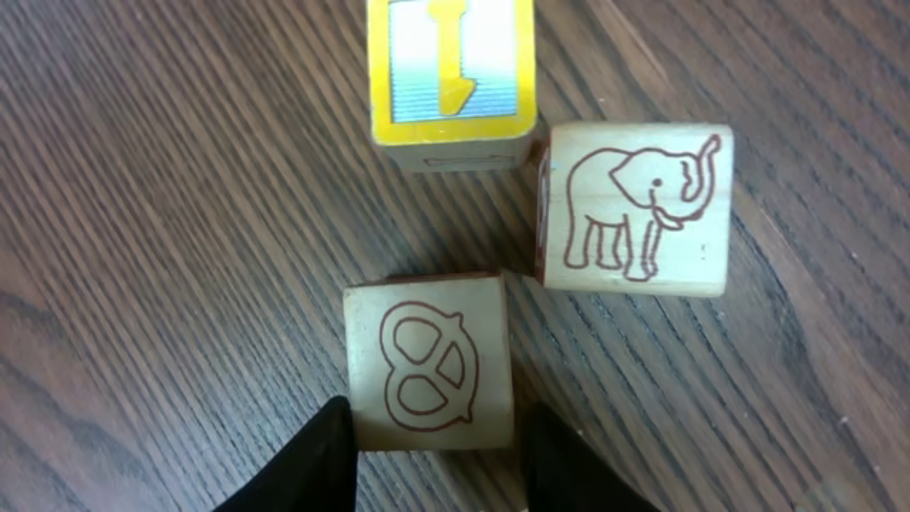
Q1. Where do I need to move, side to side and up and down, to be pointing at the yellow-edged cube seen at (454, 71)? Round it.
A1. Shift 0.00 m right and 0.07 m up.

Q2. How far laterally do the gripper fingers have to travel to be aligned with the elephant cube seen at (634, 206)? Round it.
A2. Close to 0.03 m right.

Q3. What is the depth value of the elephant cube seen at (634, 206)? Round it.
A3. Roughly 0.08 m.

Q4. what's the in-plane offset to the pretzel cube seen at (425, 361) from the tool tip's line
Round it.
A4. 0.00 m left and 0.02 m up.

Q5. How far does the camera sit from the yellow-edged cube seen at (454, 71)? Round it.
A5. It's about 0.08 m away.

